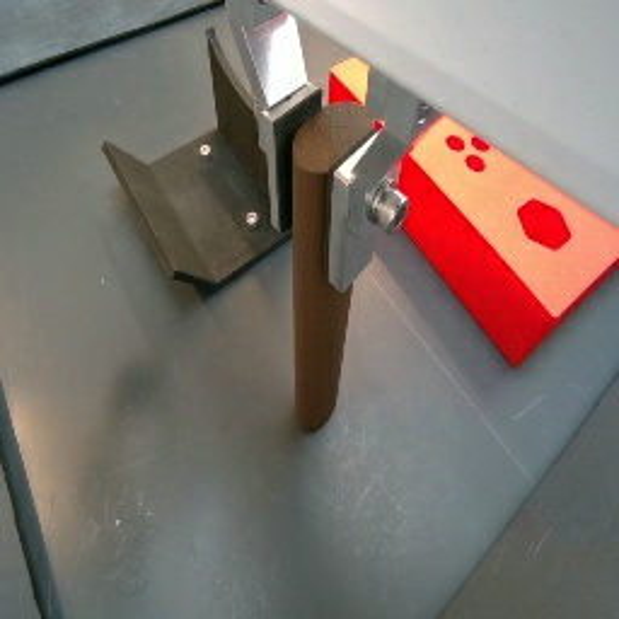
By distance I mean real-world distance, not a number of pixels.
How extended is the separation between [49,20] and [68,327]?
0.279 meters

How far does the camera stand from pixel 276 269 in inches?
11.38

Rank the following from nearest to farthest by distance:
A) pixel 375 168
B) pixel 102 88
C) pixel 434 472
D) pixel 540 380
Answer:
pixel 375 168 → pixel 434 472 → pixel 540 380 → pixel 102 88

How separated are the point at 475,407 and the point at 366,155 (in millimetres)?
185

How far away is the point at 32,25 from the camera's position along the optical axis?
1.239ft

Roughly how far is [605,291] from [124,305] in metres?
0.366

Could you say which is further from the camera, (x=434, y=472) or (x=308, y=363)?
(x=434, y=472)

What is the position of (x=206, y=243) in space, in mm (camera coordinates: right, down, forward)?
(-73, -38, 289)

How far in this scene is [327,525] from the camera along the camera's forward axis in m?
0.213

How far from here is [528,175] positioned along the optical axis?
0.270 meters

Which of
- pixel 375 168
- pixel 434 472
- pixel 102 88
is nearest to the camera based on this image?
pixel 375 168

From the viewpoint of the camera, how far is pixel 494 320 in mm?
261

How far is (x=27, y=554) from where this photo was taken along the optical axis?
20.1 centimetres

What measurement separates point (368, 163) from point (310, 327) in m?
0.077

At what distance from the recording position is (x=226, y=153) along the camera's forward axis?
33.2 centimetres

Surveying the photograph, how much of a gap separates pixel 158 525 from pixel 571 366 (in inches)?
11.12

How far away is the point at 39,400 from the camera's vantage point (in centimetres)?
23.7

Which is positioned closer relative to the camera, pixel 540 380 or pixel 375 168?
pixel 375 168

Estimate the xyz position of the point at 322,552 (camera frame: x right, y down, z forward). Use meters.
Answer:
(0.011, 0.101, 0.207)

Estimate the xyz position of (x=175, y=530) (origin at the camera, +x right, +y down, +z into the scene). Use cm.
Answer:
(-7.1, 9.2, 20.9)

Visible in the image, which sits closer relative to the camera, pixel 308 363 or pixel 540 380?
pixel 308 363

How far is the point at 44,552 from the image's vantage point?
7.93 inches

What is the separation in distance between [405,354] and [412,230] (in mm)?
83
